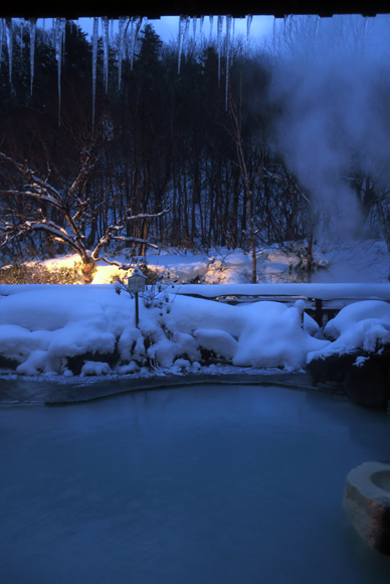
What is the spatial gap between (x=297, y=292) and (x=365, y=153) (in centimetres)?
940

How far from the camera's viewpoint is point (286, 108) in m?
17.0

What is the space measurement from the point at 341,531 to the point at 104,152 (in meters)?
13.4

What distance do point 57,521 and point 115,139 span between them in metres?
14.2

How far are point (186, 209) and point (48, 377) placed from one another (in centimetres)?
1494

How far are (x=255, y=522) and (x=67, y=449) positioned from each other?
90.8 inches

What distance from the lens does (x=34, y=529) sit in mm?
3367

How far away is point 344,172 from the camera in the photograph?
16249 millimetres

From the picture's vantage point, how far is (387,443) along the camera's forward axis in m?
4.87

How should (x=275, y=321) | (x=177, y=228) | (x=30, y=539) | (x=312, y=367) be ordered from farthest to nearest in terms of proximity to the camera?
(x=177, y=228) > (x=275, y=321) > (x=312, y=367) > (x=30, y=539)

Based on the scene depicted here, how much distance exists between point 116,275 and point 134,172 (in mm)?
5755

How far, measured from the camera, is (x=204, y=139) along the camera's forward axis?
64.4 feet

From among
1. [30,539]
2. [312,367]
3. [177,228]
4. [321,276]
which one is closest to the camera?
[30,539]

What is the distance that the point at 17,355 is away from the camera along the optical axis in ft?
24.1

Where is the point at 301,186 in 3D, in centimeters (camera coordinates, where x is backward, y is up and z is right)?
(-1643, 409, 409)

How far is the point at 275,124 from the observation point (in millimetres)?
17297

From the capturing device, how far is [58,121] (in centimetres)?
1575

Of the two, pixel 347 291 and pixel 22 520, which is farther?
pixel 347 291

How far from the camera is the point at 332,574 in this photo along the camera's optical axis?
281 centimetres

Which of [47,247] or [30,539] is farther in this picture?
[47,247]

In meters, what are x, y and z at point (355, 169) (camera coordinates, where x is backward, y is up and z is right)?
(-16.29, 4.71, 6.14)

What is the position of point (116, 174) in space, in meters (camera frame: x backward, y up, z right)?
(-19.04, 5.27, -3.52)

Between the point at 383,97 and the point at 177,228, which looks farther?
the point at 177,228
